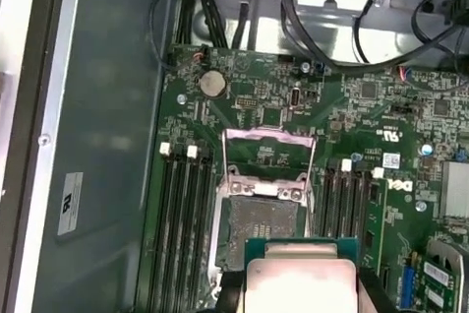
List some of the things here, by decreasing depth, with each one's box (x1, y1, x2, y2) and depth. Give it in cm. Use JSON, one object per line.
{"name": "black memory slot", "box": [149, 158, 175, 313], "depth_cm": 30.0}
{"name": "black memory slot", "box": [187, 156, 213, 309], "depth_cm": 29.8}
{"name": "black memory slot", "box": [317, 169, 334, 236], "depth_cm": 29.7}

